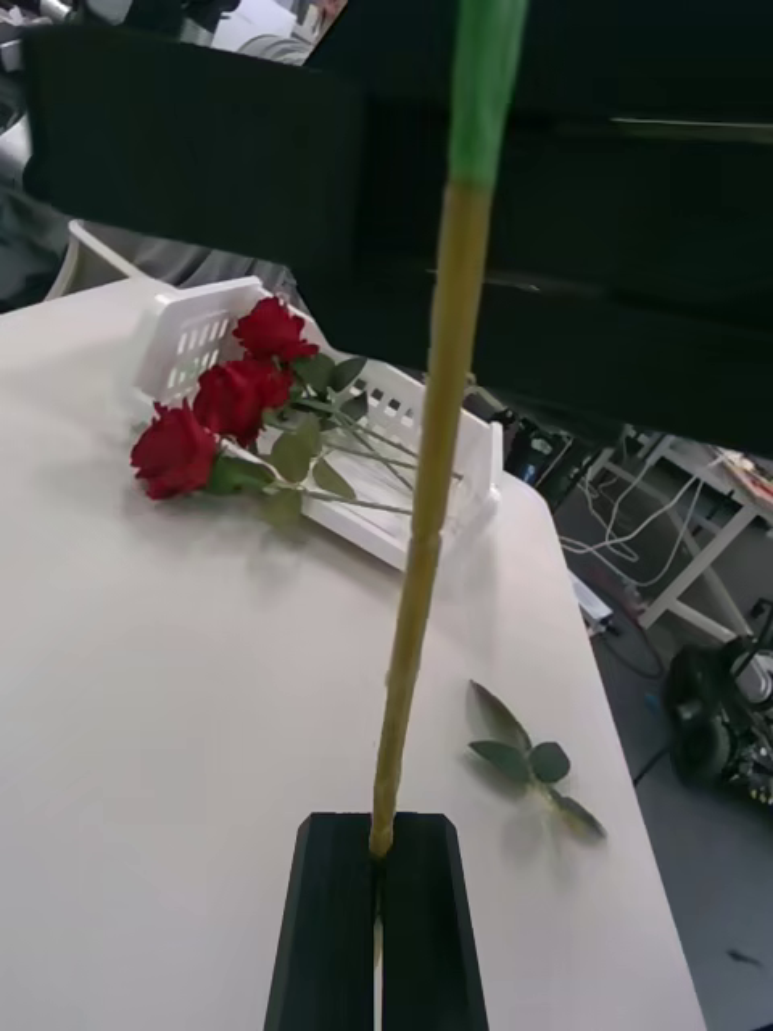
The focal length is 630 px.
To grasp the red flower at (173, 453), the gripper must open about 6.6 cm.
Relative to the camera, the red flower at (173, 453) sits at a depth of 50.8 cm.
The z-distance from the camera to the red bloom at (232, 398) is 59.8 cm.
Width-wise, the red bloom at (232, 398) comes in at 7.0 cm.
